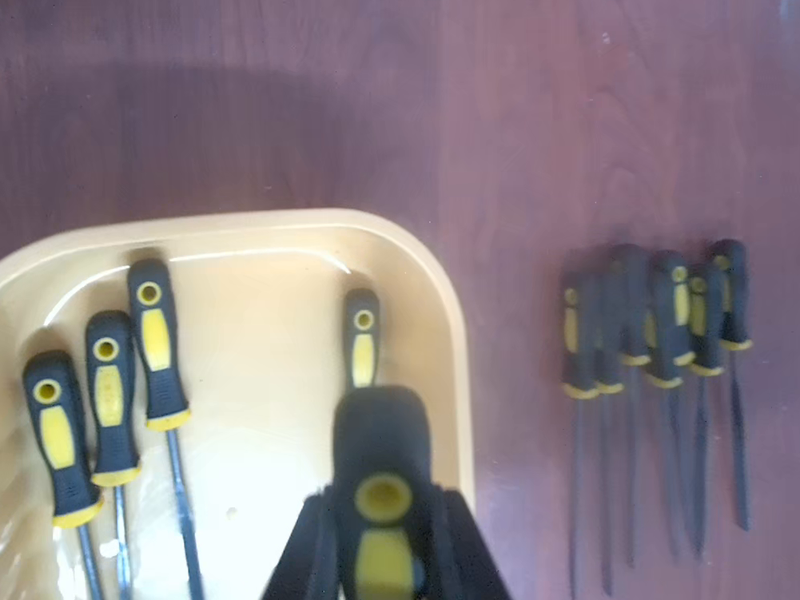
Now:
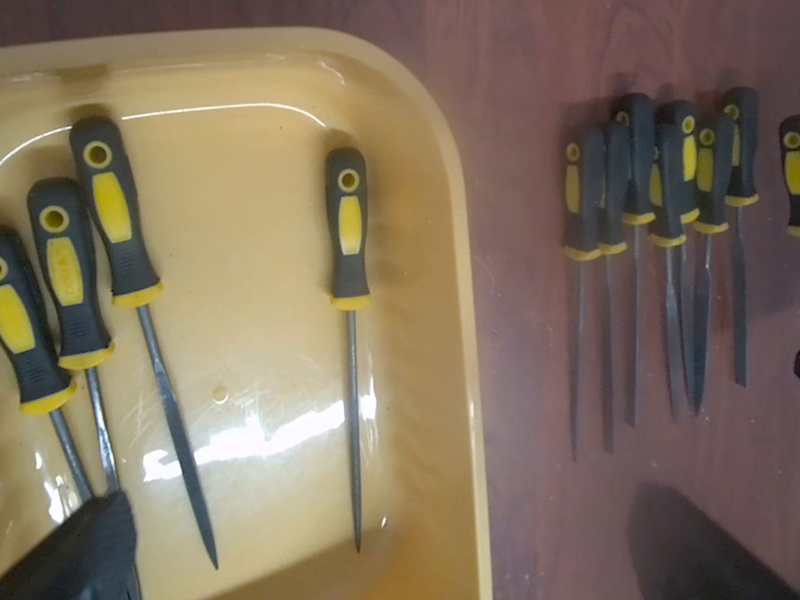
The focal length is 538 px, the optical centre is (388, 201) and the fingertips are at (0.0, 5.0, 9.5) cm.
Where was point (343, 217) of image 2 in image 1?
[357, 352]
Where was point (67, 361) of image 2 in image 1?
[99, 478]
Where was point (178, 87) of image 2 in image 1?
[223, 237]
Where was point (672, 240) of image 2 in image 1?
[668, 381]
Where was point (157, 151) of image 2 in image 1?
[198, 285]
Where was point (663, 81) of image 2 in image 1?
[656, 232]
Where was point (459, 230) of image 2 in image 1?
[460, 381]
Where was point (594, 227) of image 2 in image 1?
[591, 367]
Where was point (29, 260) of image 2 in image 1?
[78, 383]
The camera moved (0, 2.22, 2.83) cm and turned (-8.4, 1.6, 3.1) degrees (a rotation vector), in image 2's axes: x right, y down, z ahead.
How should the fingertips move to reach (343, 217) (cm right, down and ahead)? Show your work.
Same point in image 1: (357, 352)
Lens distortion: small, but non-square pixels can throw off triangulation
Estimated depth ≈ 21.2 cm
Right of the camera = (x - centre x) * depth / focal length = (343 - 388) * 21.2 / 538 = -1.8 cm
Down from the camera = (y - centre y) * depth / focal length = (217 - 201) * 21.2 / 538 = 0.6 cm
Offset = (right, down, depth) - fingertips = (-1.8, 0.6, 21.2) - (0.0, 5.0, 9.5) = (-1.8, -4.4, 11.7) cm
Between the fingers? no
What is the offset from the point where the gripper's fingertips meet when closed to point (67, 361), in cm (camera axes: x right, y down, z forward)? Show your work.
Same point in image 1: (99, 478)
Lens distortion: small
Without the rotation = (99, 478) rotated by (8.4, -1.6, -3.1) degrees = (111, 402)
Shift in x = 111 - 67 = 44 px
Pixels from centre = 111 - 388 = -277 px
Depth = (focal length * move right - pixels from centre * move ahead) / shift = (538 * 0 - (-277) * 2.83) / 44 = (0 - (-783.91)) / 44 = 783.91 / 44 = 17.8 cm
Right of the camera ≈ -10.6 cm
Down from the camera ≈ 4.9 cm
Offset = (right, down, depth) - fingertips = (-10.6, 4.9, 17.8) - (0.0, 5.0, 9.5) = (-10.6, -0.1, 8.3) cm
Between the fingers? no
